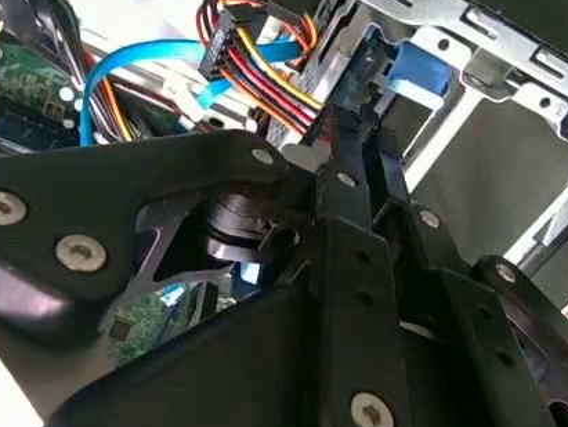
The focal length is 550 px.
**Tell me how far into the scene pixel (328, 172) sits, measured from the camera. Reply in plain English.**
Looks like 4.7 inches.

**Tell me how far into the scene pixel (167, 80) sits, measured from the camera. Reply in plain English.**
Looks like 10.3 inches.

**Tell me how far into the scene pixel (408, 282) sits, measured from the camera. Reply in plain English.**
Looks like 4.4 inches.

